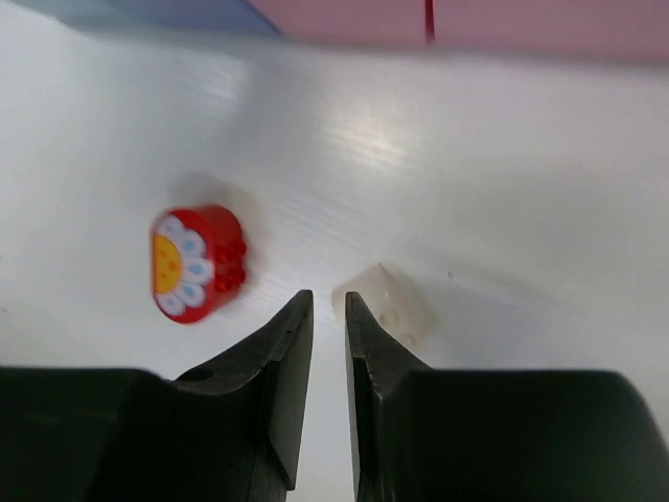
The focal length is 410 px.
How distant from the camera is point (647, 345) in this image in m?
0.199

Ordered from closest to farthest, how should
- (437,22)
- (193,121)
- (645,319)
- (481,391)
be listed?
1. (481,391)
2. (437,22)
3. (645,319)
4. (193,121)

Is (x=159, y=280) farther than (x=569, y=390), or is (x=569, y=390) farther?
(x=159, y=280)

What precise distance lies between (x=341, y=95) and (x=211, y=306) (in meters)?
0.129

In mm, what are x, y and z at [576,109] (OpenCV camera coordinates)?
(108, -64, 188)

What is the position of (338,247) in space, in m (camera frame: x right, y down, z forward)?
(-0.003, 0.000, 0.226)

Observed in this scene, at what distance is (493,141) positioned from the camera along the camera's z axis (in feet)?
0.652

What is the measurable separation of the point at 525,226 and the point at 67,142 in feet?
0.895

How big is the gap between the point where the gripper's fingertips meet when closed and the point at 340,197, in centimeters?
8.5

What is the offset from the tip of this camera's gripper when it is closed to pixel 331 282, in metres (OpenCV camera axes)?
(-0.001, 0.000, 0.081)

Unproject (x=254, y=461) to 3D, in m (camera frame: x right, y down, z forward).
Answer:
(-0.014, 0.033, 0.063)

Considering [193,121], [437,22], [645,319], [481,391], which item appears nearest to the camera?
[481,391]

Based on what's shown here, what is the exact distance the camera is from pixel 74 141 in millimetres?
252

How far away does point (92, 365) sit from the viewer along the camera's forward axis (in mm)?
280

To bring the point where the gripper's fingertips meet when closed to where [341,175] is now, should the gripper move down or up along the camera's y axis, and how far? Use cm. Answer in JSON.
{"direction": "up", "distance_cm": 5.8}

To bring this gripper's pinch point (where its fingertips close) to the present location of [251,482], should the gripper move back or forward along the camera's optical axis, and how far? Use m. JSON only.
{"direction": "back", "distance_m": 0.082}

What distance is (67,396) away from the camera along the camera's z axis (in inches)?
1.29

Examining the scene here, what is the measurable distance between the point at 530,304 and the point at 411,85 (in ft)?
0.413

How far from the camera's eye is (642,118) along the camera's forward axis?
0.183 metres

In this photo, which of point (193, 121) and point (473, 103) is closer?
point (473, 103)

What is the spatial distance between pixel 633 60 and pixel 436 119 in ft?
0.289

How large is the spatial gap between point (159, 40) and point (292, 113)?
0.089 metres

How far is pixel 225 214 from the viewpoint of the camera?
0.229 metres

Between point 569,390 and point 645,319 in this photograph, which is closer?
point 569,390

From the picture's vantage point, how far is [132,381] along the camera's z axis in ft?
0.111

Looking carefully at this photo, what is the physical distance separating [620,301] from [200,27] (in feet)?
0.836

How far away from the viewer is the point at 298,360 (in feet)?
0.349
